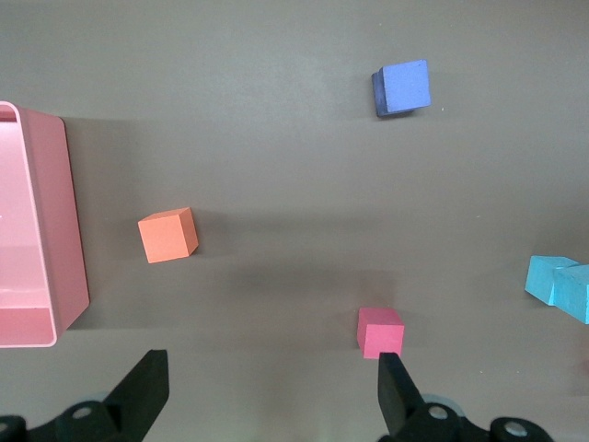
> Could you tell me whether the blue block @ (399, 85) would fit into a gap 60mm wide?
No.
